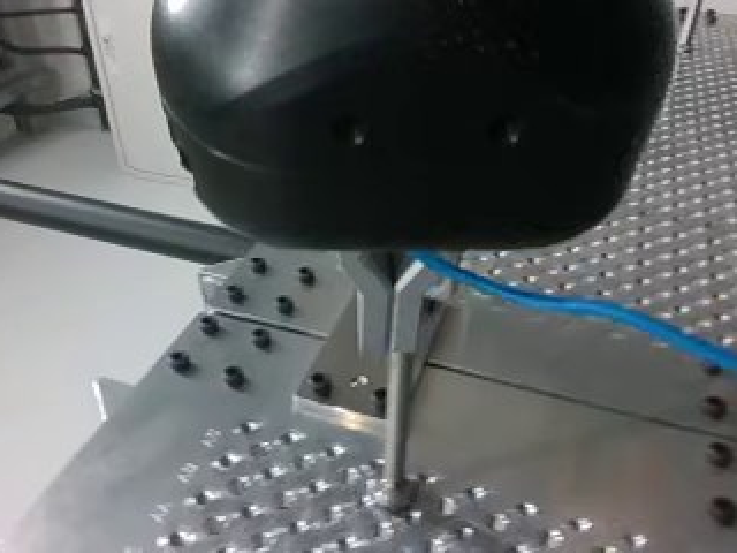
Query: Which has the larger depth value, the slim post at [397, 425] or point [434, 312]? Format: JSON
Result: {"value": "point [434, 312]"}
